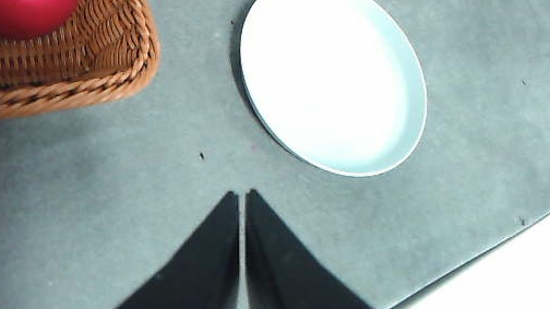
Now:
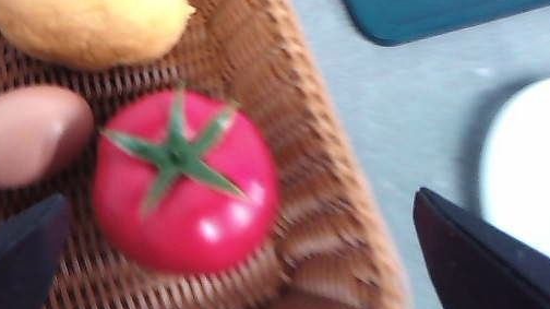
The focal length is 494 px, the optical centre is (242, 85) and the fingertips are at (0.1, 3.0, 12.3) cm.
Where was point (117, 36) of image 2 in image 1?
out of view
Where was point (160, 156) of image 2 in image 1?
out of view
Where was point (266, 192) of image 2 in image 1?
out of view
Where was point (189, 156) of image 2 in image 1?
out of view
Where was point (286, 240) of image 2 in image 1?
[91, 39]
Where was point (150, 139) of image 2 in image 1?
out of view
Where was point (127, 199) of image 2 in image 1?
out of view
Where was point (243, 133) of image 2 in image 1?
out of view
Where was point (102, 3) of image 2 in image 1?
out of view
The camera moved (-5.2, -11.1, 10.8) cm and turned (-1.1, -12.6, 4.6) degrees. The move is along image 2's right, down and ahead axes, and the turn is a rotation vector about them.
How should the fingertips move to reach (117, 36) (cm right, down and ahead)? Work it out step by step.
Same point in image 1: out of view, so can't triangulate
Depth ≈ 23.8 cm
Right of the camera = (x - centre x) * depth / focal length = (117 - 242) * 23.8 / 494 = -6.0 cm
Down from the camera = (y - centre y) * depth / focal length = (36 - 85) * 23.8 / 494 = -2.4 cm
Offset = (right, down, depth) - fingertips = (-6.0, -2.4, 23.8) - (0.1, 3.0, 12.3) = (-6.1, -5.4, 11.5) cm
Between the fingers? no
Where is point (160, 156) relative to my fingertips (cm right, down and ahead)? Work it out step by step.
Same point in image 1: out of view, so can't triangulate
Depth ≈ 19.8 cm
Right of the camera = (x - centre x) * depth / focal length = (160 - 242) * 19.8 / 494 = -3.3 cm
Down from the camera = (y - centre y) * depth / focal length = (156 - 85) * 19.8 / 494 = 2.8 cm
Offset = (right, down, depth) - fingertips = (-3.3, 2.8, 19.8) - (0.1, 3.0, 12.3) = (-3.4, -0.2, 7.5) cm
Between the fingers? no
